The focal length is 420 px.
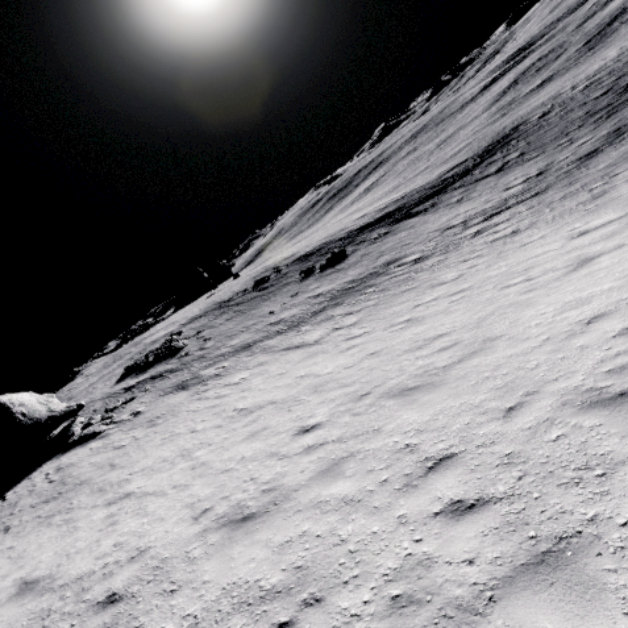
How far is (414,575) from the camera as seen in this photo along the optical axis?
4229 millimetres

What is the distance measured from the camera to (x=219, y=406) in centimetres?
1554

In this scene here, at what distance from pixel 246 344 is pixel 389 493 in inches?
740

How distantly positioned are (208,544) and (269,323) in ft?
65.8

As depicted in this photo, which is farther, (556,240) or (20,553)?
(556,240)

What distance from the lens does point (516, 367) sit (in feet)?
24.5

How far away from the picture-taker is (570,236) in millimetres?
14246

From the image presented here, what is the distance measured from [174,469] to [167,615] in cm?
604

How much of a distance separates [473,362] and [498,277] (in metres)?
6.46

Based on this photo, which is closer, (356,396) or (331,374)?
(356,396)

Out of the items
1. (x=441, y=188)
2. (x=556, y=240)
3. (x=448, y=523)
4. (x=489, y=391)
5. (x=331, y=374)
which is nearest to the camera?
(x=448, y=523)

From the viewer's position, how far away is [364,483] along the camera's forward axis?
20.8 feet

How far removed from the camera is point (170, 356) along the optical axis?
29189 mm

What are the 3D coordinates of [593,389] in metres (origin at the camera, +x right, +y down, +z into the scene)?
(3.68, 1.00, 5.70)

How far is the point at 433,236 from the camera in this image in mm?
27387

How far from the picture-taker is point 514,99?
5260cm

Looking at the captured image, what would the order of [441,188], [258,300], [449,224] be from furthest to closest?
[441,188] → [258,300] → [449,224]

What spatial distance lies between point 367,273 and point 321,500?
71.9 feet

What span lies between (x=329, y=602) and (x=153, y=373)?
24.8 m

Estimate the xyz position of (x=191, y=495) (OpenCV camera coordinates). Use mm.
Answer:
(-2719, 4012, 9118)

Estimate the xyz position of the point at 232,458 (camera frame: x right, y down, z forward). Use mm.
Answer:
(-1995, 3508, 10056)

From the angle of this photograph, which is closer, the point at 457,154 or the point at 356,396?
the point at 356,396

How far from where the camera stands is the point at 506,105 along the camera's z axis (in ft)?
172
